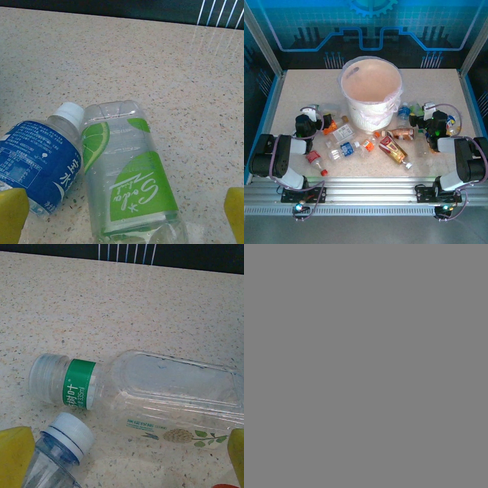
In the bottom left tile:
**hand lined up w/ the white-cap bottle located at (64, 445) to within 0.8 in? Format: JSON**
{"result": false}

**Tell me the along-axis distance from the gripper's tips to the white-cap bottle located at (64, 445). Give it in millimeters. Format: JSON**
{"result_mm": 16}

